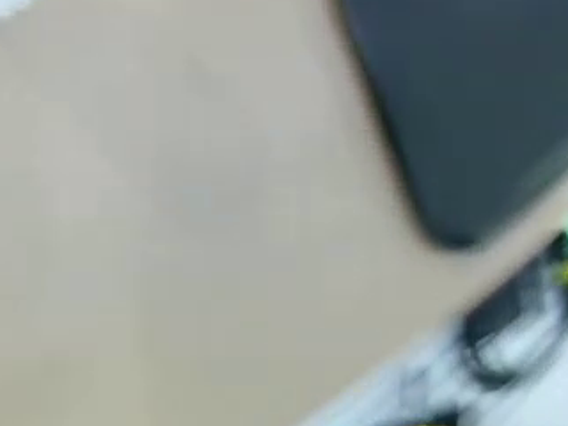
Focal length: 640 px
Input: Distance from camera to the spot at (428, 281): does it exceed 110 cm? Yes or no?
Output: No
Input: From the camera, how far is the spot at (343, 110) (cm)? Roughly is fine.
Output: I'd estimate 47 cm.
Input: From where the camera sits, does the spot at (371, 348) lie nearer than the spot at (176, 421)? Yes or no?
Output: No
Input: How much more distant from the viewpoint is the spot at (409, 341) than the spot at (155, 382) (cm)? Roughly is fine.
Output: 12 cm, approximately.
